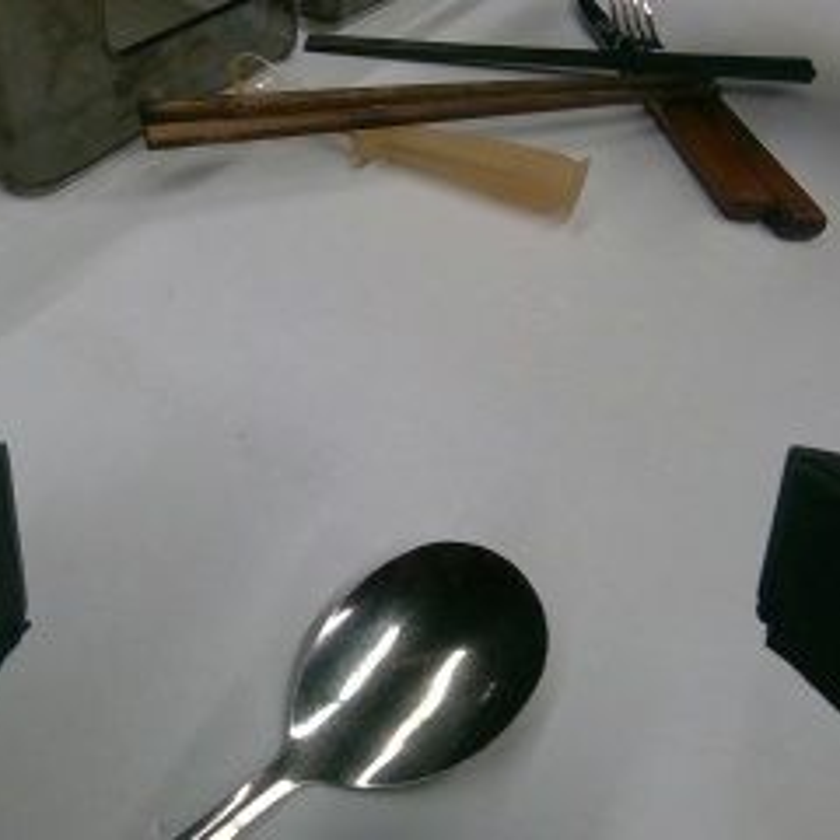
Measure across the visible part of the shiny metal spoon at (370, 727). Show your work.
Real size ~ 2.9 cm
Opposite edges: (306, 655), (415, 778)
Size in pixels = sqrt((415 - 306)**2 + (778 - 655)**2) = 164 px
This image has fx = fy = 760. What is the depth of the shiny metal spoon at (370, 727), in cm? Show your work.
Distance from the camera = focal length * real size / size in pixels = 760 * 2.9 / 164 = 13.4 cm
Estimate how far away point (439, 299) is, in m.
0.226
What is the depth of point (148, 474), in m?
0.171
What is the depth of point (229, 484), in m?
0.172
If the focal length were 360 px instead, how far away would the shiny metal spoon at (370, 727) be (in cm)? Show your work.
Distance from the camera = focal length * real size / size in pixels = 360 * 2.9 / 164 = 6.4 cm
